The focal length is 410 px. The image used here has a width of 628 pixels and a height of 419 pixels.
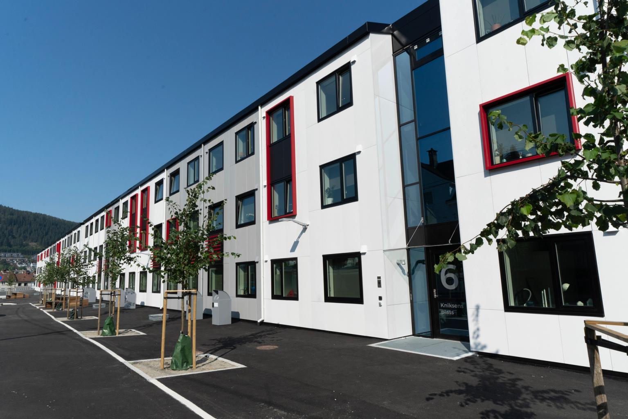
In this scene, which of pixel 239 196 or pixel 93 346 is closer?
pixel 93 346

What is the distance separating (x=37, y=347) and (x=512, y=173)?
15103mm

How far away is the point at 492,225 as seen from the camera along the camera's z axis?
12.6 feet

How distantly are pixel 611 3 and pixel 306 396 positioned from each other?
6.85 meters

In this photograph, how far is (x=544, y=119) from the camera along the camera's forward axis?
9.42 meters

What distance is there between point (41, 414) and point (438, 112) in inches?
483

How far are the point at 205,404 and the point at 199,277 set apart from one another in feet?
57.9

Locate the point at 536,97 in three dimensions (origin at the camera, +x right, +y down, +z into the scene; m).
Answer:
(5.17, -2.61, 9.56)

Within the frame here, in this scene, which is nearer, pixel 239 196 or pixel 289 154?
pixel 289 154

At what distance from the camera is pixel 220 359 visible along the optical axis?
421 inches

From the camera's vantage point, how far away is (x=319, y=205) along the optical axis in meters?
15.8

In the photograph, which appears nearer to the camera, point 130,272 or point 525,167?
point 525,167

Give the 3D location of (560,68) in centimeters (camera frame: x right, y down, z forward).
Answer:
(227, -130, 379)

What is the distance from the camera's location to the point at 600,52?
3646 mm

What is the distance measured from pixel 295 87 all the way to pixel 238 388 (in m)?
13.2

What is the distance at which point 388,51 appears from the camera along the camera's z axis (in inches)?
571

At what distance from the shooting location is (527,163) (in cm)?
935

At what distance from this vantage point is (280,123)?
18875 millimetres

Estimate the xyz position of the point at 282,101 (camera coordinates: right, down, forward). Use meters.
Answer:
(-1.38, -4.81, 18.30)

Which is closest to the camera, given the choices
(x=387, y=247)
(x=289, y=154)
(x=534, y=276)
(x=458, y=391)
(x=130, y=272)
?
(x=458, y=391)

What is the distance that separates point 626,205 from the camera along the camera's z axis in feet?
10.9

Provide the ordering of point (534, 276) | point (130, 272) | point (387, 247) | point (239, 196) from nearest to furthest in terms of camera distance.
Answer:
point (534, 276)
point (387, 247)
point (239, 196)
point (130, 272)

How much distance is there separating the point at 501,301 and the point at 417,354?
2.51 m
